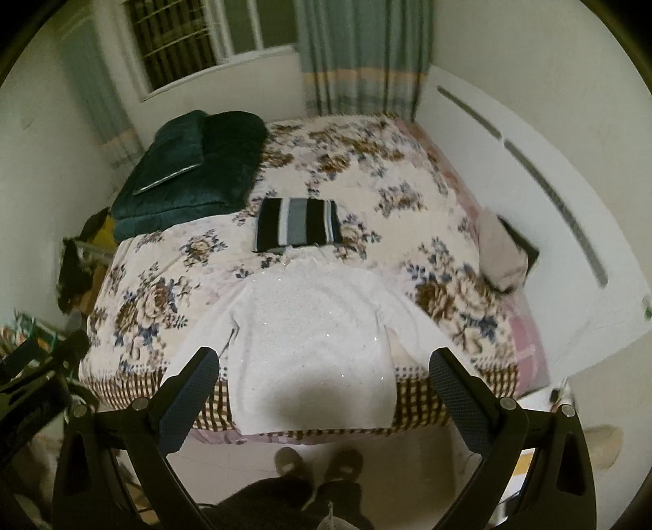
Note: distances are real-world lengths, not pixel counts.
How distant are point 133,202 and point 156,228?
14.7cm

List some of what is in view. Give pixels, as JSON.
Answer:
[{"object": "headboard", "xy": [529, 171]}, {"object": "beige garment", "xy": [498, 255]}]

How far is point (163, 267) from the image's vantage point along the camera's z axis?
0.641 meters

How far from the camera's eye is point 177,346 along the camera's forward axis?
0.510m

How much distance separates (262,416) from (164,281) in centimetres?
46.2

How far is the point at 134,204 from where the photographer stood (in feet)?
2.246

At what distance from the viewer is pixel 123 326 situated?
542mm

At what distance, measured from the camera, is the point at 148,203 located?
2.223ft

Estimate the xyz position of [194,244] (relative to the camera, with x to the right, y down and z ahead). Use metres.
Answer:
(-0.384, -0.087, 0.677)

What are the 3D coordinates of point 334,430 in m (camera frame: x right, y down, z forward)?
(0.022, 0.308, 0.423)

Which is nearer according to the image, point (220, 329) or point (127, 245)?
point (220, 329)

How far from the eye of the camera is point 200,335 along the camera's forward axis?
517mm

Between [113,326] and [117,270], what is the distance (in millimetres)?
226

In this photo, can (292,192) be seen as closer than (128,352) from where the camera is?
No

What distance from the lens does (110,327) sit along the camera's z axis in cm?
54.0

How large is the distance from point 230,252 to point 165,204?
31.4cm

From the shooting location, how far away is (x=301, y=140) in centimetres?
95.8
